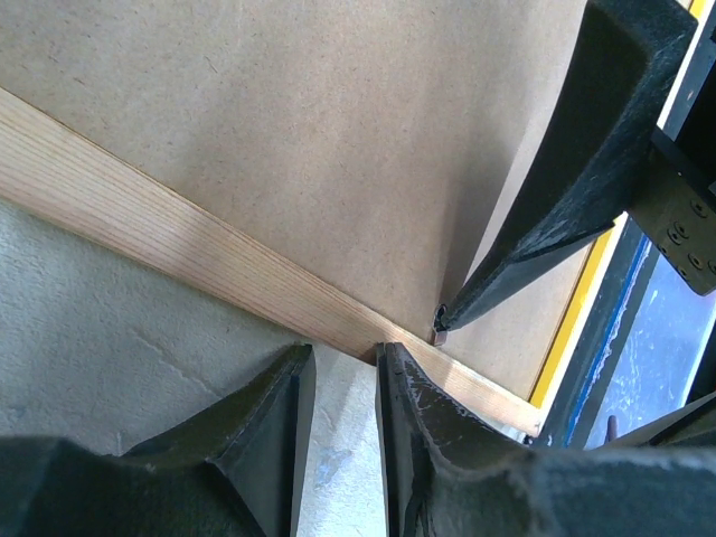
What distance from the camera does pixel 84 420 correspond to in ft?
0.360

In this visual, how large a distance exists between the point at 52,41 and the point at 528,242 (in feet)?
0.411

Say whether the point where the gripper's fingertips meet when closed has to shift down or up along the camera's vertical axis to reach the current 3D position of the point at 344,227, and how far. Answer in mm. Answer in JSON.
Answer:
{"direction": "up", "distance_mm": 38}

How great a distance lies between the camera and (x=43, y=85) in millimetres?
88

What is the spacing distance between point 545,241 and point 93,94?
126mm

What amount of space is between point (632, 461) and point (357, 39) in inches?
4.93

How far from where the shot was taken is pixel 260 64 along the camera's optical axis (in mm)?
114

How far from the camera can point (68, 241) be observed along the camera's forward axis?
3.89 inches

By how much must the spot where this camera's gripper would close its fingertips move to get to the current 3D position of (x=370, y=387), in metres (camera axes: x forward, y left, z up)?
(0.033, -0.009, -0.019)

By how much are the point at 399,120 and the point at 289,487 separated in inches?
4.18

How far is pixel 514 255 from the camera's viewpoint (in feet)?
0.485

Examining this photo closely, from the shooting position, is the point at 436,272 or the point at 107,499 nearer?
the point at 107,499

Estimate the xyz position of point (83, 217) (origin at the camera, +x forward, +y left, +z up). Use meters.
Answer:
(0.096, 0.054, 0.010)

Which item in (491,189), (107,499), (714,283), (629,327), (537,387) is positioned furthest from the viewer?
(629,327)

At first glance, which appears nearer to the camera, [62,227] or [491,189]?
[62,227]

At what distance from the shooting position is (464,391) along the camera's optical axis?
0.204 meters

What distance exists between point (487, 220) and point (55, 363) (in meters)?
0.153

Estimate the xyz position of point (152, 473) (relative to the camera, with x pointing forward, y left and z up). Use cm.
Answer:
(4.2, 1.8, -1.8)

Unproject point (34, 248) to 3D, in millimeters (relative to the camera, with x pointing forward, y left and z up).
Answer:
(95, 63, 4)

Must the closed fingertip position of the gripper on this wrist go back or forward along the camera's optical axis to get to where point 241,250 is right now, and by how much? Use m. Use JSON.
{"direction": "back", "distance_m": 0.028}

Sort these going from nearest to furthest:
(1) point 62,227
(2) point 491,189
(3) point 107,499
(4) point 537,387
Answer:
(3) point 107,499
(1) point 62,227
(2) point 491,189
(4) point 537,387

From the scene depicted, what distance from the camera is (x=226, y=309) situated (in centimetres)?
12.9

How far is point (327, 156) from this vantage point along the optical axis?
132mm

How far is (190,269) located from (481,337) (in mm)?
141

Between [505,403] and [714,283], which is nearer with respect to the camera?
[714,283]

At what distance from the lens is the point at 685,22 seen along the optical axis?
91 millimetres

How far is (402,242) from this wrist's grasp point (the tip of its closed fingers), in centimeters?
4.2
